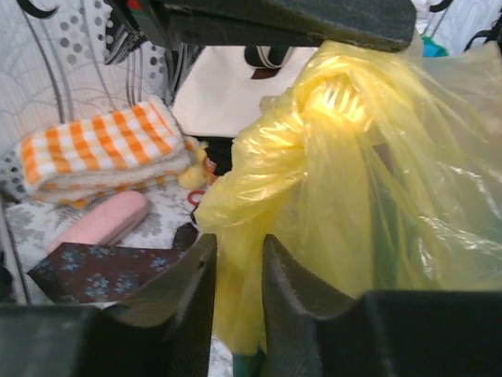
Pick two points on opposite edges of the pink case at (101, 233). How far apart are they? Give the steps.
True span ≈ 5.9 cm
Endpoints: (88, 213), (110, 245)
Apparent span = √((110 − 88)² + (245 − 213)²) = 39 px
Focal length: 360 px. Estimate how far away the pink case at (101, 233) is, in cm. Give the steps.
Depth = focal length × true span ÷ apparent span = 360 × 5.9 ÷ 39 = 54.5 cm
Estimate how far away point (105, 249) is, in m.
0.493
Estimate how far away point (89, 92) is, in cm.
63.3
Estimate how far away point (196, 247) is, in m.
0.123
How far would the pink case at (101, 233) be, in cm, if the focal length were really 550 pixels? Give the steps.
Depth = focal length × true span ÷ apparent span = 550 × 5.9 ÷ 39 = 83.2 cm
